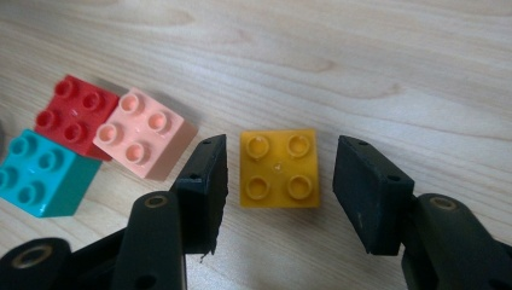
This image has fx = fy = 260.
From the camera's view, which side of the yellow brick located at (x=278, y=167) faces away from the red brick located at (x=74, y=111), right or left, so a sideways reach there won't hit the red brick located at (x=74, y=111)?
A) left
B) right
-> B
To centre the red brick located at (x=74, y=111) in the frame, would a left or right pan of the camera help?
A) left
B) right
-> A
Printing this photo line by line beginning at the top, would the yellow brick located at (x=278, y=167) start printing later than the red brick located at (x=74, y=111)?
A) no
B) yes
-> B
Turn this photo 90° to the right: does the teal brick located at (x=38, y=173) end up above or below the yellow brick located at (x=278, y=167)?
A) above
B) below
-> A
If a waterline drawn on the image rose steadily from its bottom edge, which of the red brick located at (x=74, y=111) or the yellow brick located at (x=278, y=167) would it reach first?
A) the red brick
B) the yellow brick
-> B
